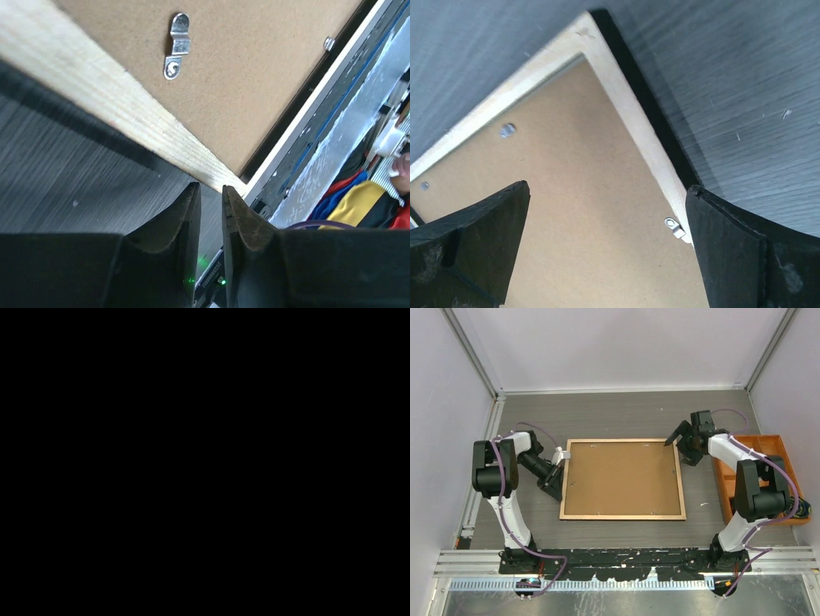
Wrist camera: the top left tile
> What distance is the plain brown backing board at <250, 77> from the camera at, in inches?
It's about 6.0 in away.
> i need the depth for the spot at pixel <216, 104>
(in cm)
Its depth is about 14.1 cm.
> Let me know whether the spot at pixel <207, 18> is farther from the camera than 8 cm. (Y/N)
Y
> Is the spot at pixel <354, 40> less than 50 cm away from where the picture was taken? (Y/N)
Y
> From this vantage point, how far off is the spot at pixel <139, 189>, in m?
Estimated at 0.142 m.
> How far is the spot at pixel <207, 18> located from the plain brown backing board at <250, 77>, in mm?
52 mm
